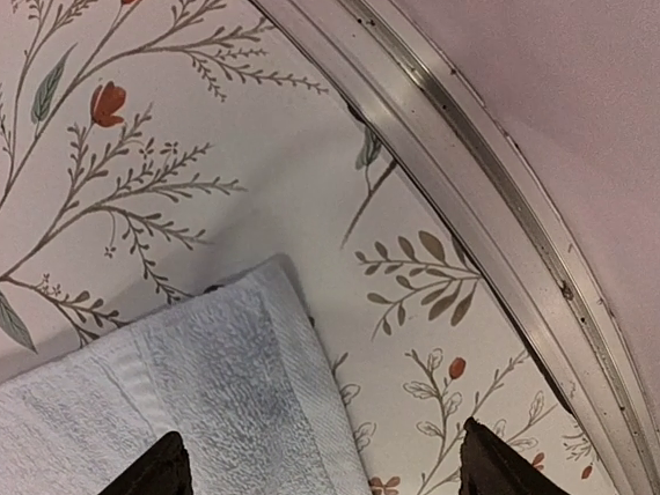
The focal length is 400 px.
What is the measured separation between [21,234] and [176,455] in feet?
0.34

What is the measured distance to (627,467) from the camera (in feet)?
0.62

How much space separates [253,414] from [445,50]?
16.4 cm

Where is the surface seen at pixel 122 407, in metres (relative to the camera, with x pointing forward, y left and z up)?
(0.129, 0.080, -0.062)

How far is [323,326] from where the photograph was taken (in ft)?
0.40

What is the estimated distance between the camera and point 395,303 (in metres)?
0.12

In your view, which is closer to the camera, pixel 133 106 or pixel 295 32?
pixel 133 106

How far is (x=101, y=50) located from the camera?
0.11 meters

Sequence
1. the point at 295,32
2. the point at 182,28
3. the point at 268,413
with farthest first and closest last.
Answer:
the point at 295,32 > the point at 268,413 > the point at 182,28

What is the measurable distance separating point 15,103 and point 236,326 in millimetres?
121

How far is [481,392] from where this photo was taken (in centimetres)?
12.6

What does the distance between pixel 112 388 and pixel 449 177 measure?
0.526 feet

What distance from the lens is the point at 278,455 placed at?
13.1 centimetres

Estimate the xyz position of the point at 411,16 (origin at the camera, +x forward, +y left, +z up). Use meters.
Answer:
(0.149, -0.036, 0.100)

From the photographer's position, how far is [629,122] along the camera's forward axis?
0.323 feet

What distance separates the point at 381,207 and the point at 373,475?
0.10 m

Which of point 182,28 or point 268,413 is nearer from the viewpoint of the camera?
point 182,28

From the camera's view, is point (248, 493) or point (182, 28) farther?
point (248, 493)

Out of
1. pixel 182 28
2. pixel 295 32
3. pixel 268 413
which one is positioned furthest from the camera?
pixel 295 32

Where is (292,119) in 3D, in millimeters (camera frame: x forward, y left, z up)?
(112, 11, 38)

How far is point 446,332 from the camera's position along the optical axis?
4.81 inches

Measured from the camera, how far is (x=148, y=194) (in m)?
0.12

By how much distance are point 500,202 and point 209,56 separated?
13.1 centimetres
